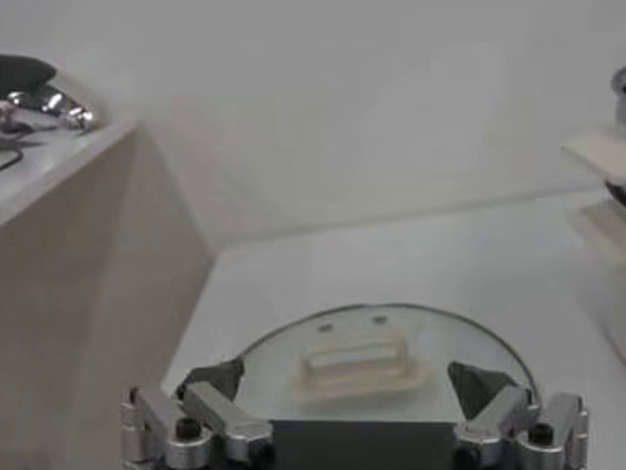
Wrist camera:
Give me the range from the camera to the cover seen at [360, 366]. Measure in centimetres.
42 cm.
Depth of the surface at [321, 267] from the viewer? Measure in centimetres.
67 cm.
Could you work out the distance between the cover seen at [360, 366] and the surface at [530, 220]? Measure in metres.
0.36 m.
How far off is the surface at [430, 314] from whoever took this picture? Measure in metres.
0.54 m.
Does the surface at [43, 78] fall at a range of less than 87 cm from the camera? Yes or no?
Yes.
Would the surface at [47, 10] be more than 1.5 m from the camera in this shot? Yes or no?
No.
